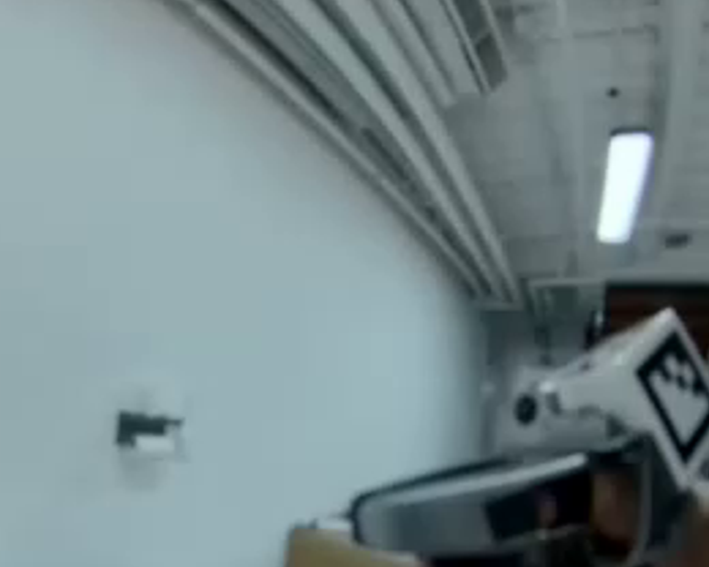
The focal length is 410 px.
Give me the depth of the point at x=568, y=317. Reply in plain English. The distance from the camera to the point at x=568, y=317 is 190.7 in.
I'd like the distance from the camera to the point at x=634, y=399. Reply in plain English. The scene depth at the point at x=634, y=399 is 6.6 in.
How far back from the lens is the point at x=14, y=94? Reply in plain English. Measured from the camera, the point at x=14, y=94 is 31.1 in away.
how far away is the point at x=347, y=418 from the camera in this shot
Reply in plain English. The point at x=347, y=418 is at a depth of 76.9 in.
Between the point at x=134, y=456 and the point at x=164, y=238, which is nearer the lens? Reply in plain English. For the point at x=164, y=238 versus the point at x=134, y=456, closer to the camera is the point at x=134, y=456.
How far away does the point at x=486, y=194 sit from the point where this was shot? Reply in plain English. Measured from the camera, the point at x=486, y=194 is 124.6 in away.
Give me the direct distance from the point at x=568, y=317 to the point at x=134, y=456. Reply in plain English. The distance separating the point at x=568, y=317 and the point at x=134, y=456 is roughly 197.3 in.
